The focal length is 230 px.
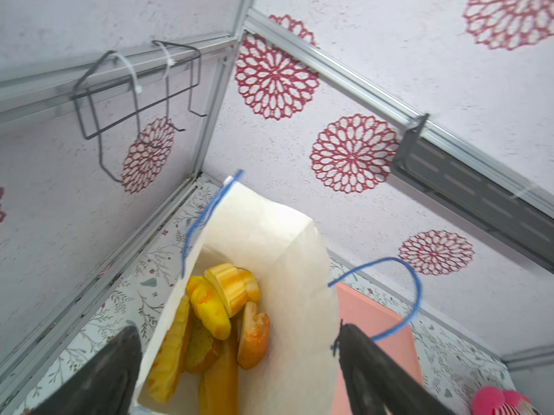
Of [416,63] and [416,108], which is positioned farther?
[416,108]

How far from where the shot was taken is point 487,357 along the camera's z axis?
0.85 meters

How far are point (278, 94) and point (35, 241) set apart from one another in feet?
1.79

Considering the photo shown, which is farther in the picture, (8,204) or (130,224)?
(130,224)

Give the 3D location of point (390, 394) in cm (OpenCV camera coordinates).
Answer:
(3.1, 4.9, 7.1)

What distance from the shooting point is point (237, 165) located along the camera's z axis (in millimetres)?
731

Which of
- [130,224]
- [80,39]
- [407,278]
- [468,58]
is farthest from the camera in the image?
[407,278]

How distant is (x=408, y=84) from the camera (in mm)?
513

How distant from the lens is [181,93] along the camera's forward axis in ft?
1.44

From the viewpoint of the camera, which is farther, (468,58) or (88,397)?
(468,58)

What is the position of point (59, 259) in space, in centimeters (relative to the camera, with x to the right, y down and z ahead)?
(-36.1, 8.1, 33.9)

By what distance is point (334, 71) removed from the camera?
0.51m

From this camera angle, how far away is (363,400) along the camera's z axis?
0.08 meters

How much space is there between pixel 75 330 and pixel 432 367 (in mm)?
864

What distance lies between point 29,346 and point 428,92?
0.85 metres

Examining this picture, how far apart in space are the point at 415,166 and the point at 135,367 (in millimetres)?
554

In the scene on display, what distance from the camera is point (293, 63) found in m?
0.54

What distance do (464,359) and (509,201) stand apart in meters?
0.49

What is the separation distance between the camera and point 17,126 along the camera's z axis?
6.69 inches

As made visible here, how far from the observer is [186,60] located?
1.140ft

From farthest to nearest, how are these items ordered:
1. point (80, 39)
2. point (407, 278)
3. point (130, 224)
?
1. point (407, 278)
2. point (130, 224)
3. point (80, 39)

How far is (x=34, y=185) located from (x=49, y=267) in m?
0.17

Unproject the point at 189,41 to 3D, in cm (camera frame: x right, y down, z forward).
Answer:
(-14.5, -25.6, 36.4)
